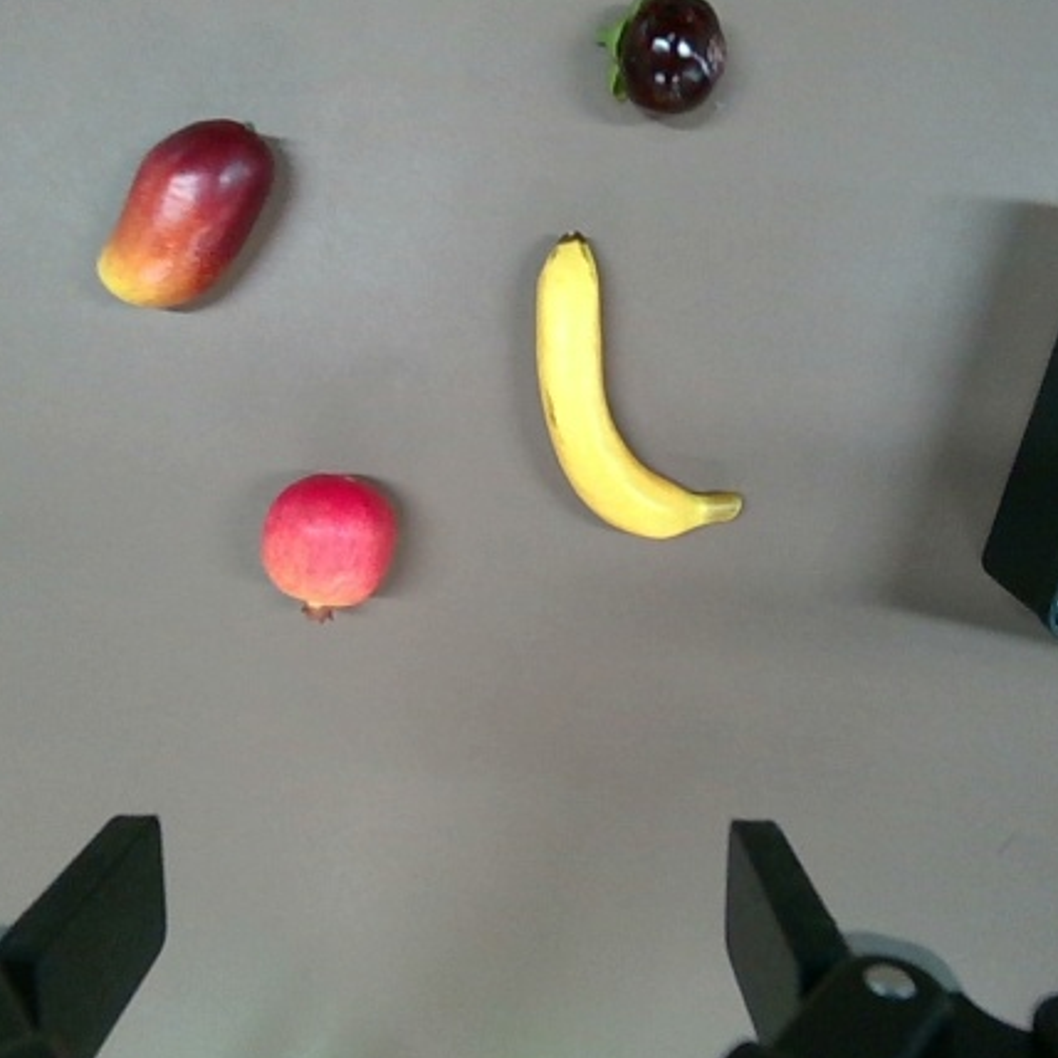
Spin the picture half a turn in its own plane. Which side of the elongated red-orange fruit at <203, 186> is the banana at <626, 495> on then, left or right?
left
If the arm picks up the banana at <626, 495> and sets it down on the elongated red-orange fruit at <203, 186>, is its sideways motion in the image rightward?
no
